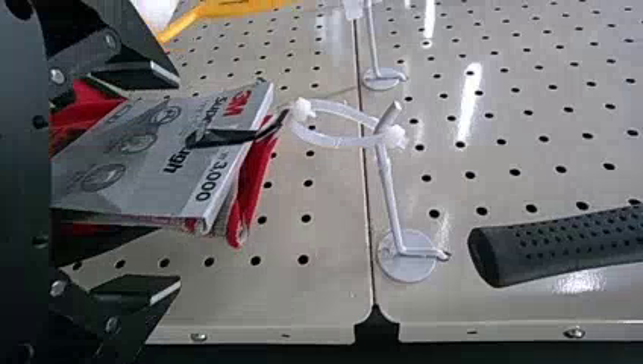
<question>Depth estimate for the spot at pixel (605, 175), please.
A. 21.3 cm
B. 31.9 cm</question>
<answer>A</answer>
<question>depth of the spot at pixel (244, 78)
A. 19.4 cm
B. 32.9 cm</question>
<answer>B</answer>
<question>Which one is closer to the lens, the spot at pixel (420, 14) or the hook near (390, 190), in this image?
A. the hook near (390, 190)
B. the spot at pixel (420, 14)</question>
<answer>A</answer>
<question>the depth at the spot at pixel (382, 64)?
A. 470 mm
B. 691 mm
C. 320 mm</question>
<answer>C</answer>
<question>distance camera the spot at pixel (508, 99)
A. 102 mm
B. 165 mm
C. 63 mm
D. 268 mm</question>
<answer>D</answer>
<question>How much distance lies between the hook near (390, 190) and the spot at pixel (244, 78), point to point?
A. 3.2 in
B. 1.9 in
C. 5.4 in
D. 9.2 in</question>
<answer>D</answer>
